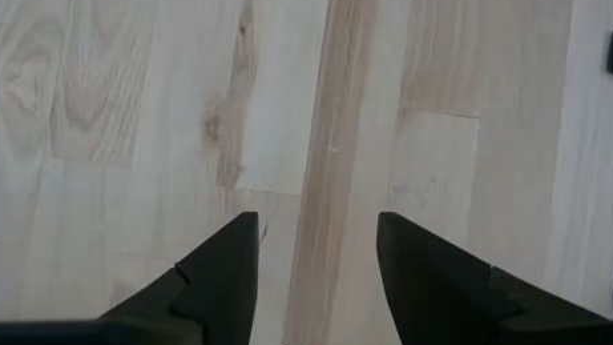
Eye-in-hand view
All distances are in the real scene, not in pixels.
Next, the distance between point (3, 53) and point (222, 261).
Approximately 9 in.
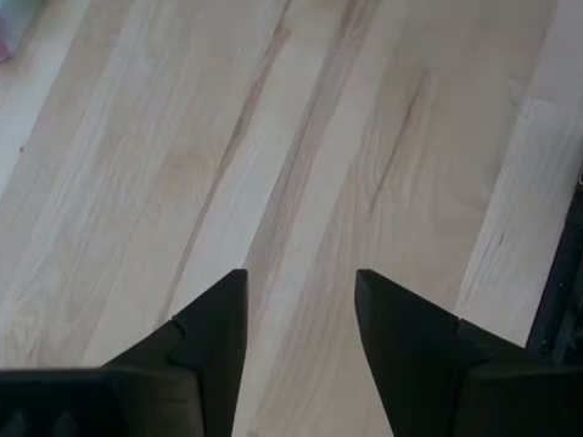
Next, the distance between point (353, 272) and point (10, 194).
Approximately 12 in.
